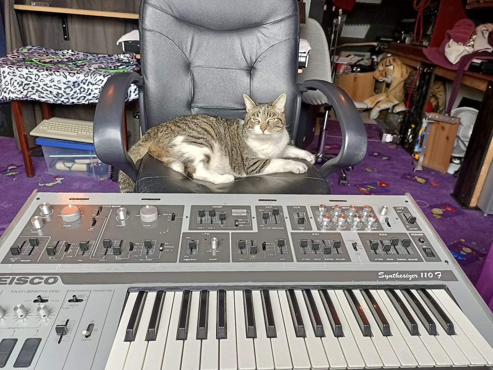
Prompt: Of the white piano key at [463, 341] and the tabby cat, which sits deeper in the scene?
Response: The farther one is the tabby cat.

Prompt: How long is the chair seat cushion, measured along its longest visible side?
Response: close to 44.4 centimetres

